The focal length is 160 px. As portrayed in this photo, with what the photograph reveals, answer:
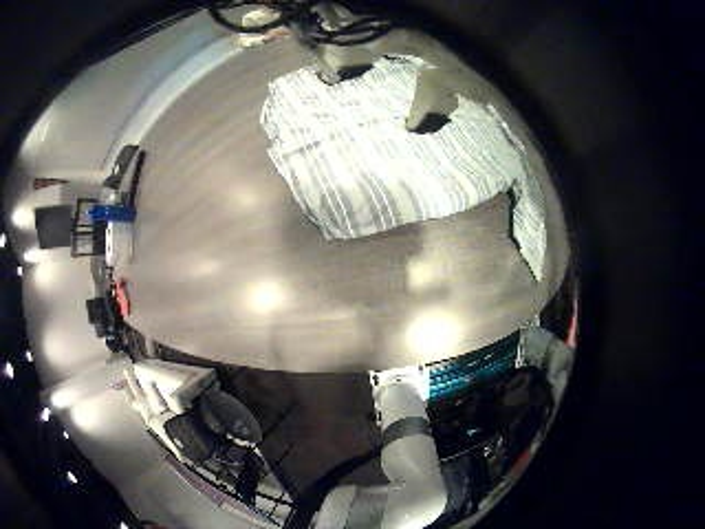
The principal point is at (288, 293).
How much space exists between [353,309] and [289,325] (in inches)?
4.51

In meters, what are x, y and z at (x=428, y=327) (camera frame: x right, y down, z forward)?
(0.218, 0.052, 0.202)

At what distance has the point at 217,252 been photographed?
33.7 cm

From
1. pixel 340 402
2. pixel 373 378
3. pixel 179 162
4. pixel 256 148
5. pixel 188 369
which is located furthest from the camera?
pixel 188 369

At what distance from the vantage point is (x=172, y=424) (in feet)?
2.582

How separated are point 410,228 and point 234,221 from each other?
312mm

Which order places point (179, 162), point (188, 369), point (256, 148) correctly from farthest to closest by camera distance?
1. point (188, 369)
2. point (179, 162)
3. point (256, 148)

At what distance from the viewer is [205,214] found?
13.30 inches

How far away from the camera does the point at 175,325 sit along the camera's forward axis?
17.99 inches

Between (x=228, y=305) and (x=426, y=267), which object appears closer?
(x=426, y=267)

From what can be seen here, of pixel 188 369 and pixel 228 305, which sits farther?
pixel 188 369

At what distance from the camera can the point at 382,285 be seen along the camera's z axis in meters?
0.224

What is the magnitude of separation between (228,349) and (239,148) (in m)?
0.464

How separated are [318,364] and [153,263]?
1.986 ft

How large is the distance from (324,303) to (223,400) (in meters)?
1.137

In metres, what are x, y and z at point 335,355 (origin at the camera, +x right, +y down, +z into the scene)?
(0.085, 0.108, 0.268)

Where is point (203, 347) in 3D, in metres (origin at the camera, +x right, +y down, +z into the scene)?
(-0.227, 0.147, 0.409)

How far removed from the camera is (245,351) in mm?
347

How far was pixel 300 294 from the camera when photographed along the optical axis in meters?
0.277

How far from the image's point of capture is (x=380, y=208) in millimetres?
187

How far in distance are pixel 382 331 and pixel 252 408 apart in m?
1.811

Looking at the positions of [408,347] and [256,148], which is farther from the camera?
[256,148]

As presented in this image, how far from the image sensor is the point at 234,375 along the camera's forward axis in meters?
1.065
